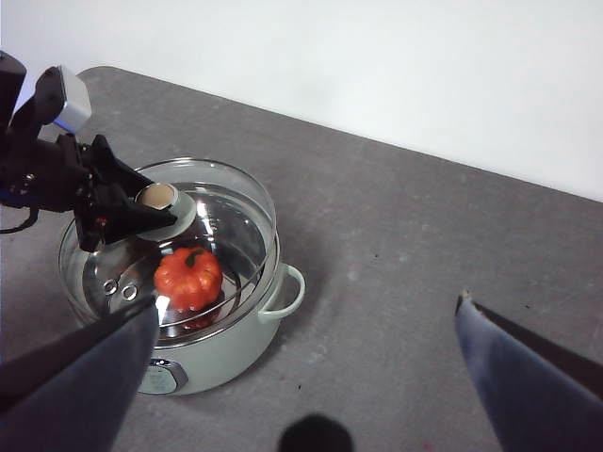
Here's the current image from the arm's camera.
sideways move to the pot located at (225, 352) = 8.8 centimeters left
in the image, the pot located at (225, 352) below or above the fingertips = below
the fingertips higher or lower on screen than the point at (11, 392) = higher
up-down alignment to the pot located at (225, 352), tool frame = 21.9 centimeters down
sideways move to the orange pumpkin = 14.1 centimeters left
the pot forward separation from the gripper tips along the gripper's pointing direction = 25.8 centimeters
